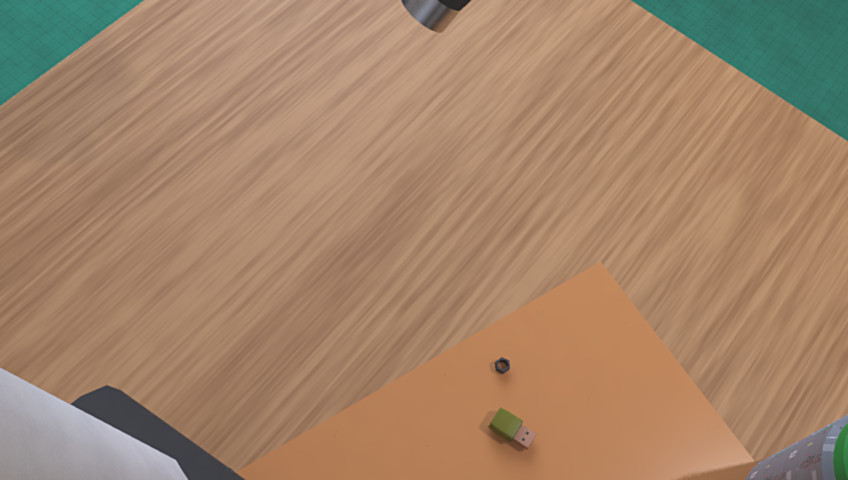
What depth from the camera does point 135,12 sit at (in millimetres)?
746

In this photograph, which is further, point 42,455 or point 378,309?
point 378,309

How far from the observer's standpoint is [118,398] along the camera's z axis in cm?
44.4

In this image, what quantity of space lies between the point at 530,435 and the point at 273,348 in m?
0.186

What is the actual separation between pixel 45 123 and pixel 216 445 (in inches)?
11.28

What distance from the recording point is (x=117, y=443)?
312 mm

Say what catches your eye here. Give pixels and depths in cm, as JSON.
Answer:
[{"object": "plug", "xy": [511, 428], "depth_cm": 61.0}]

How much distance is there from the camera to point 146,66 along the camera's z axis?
72.2 cm

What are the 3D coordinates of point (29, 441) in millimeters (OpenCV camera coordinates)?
(-97, 49, 221)

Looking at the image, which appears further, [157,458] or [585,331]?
[585,331]

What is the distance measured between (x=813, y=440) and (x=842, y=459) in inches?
1.57

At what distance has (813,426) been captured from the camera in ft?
2.131

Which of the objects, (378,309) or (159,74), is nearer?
(378,309)

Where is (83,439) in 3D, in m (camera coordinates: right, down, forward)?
(-0.100, 0.059, 0.265)

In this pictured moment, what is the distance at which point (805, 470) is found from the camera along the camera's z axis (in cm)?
53.2

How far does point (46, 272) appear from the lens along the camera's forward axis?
2.073 ft

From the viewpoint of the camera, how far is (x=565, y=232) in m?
0.699

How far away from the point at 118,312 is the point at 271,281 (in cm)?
10.7
